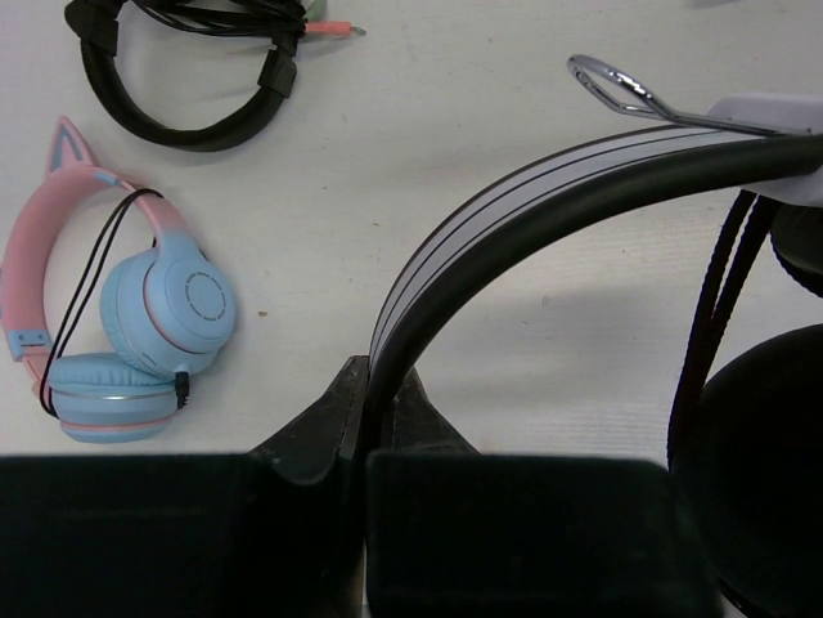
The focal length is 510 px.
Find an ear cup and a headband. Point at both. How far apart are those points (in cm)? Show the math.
Ear cup: pixel (107, 402), depth ≈ 30.9 cm
Headband: pixel (75, 177), depth ≈ 36.0 cm
Offset in the image plane ≈ 16.2 cm
Depth offset = 36.0 − 30.9 = 5.1 cm
Distance = √(offset in the image plane² + depth offset²) = √(16.2² + 5.1²) = 17.0 cm
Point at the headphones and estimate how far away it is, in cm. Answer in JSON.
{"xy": [167, 303], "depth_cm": 30.3}
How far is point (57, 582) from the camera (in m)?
0.030
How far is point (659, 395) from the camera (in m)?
0.315
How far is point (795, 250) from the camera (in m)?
0.128
